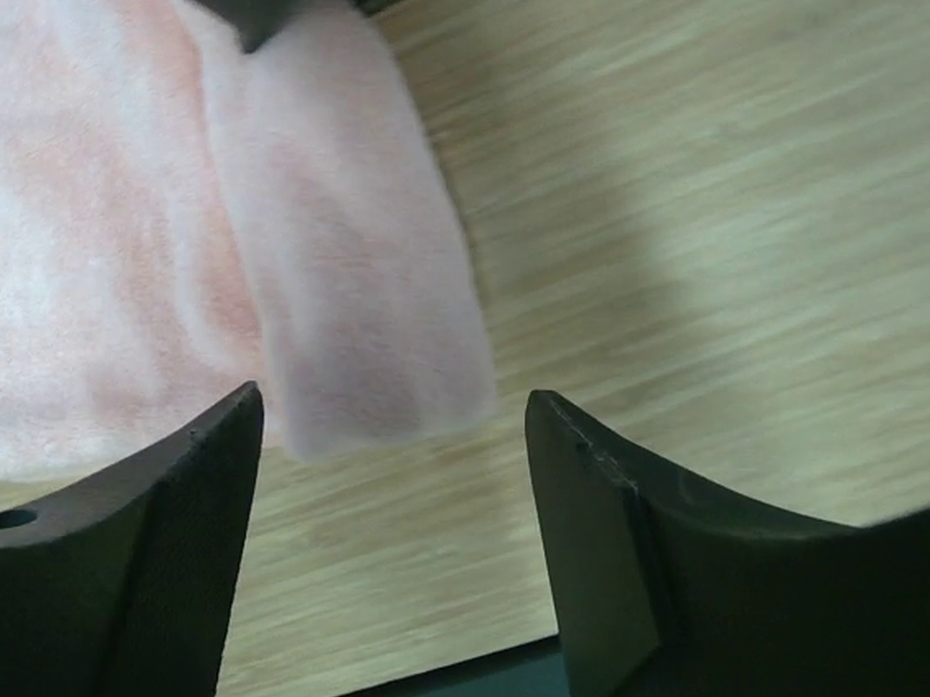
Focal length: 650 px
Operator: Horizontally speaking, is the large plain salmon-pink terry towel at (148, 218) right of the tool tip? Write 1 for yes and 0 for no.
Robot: 0
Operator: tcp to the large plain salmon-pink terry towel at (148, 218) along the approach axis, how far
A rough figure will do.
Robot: 8 cm
